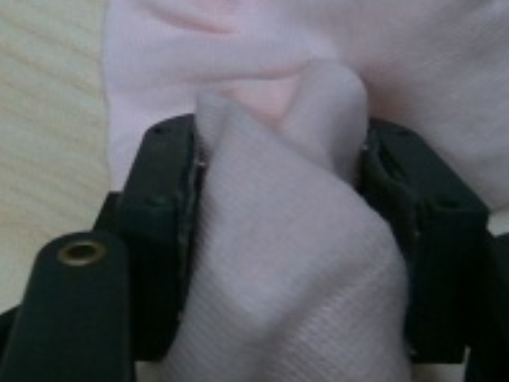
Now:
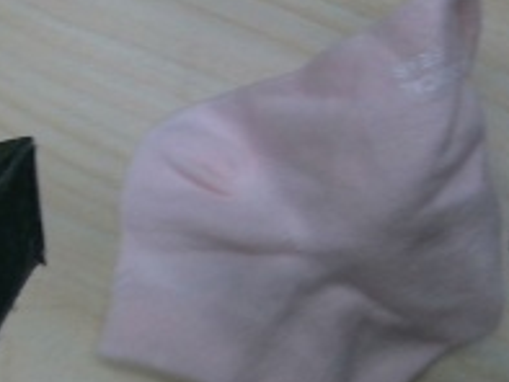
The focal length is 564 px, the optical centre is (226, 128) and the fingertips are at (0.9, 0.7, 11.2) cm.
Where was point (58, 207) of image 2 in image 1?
[7, 111]
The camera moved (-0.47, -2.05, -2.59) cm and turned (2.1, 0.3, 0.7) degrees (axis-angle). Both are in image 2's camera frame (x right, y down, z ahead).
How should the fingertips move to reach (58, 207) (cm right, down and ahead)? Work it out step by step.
In image 1: (7, 111)
Lens distortion: small
Corrected for the turn = (7, 111) rotated by (-2.1, -0.3, -0.7) degrees = (4, 134)
Parallax in y = 134 - 207 = -73 px
Pixels from centre = 134 - 128 = 6 px
Depth = (focal length · move down - pixels from centre · move ahead) / parallax = (564 · (-2.05) - 6 · (-2.59)) / (-73) = (-1156.2 - (-15.54)) / (-73) = -1140.66 / (-73) = 15.6 cm
Right of the camera = (x - centre x) · depth / focal length = (58 - 226) · 15.6 / 564 = -4.6 cm
Down from the camera = (y - centre y) · depth / focal length = (207 - 128) · 15.6 / 564 = 2.2 cm
From the fingertips = (right, down, depth) - fingertips = (-4.6, 2.2, 15.6) - (0.9, 0.7, 11.2) = (-5.5, 1.5, 4.4) cm
Would the fingertips close on that exact spot? no
